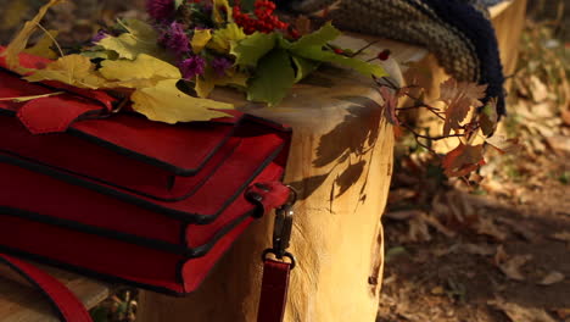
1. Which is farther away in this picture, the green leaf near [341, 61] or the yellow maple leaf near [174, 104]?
the green leaf
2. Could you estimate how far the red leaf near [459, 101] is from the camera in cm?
about 72.4 cm
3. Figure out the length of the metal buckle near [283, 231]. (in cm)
about 4.6 cm
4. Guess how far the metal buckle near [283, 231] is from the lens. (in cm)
about 67.1 cm
